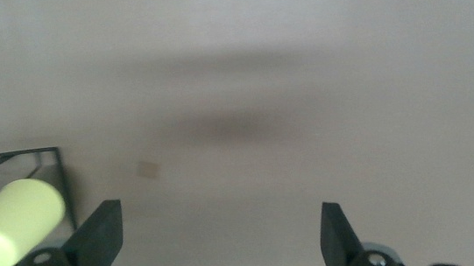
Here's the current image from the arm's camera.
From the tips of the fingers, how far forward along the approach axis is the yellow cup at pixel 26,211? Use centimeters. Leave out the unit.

19.0

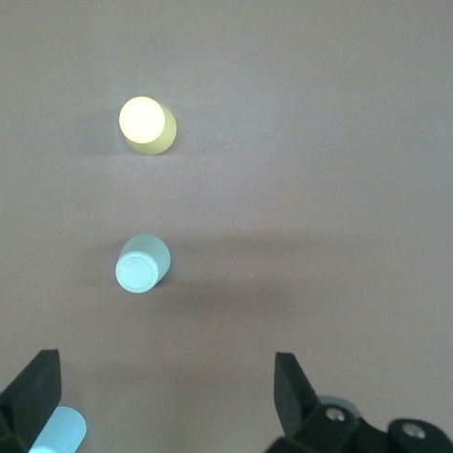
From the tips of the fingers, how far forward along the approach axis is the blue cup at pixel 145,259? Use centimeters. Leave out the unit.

31.0

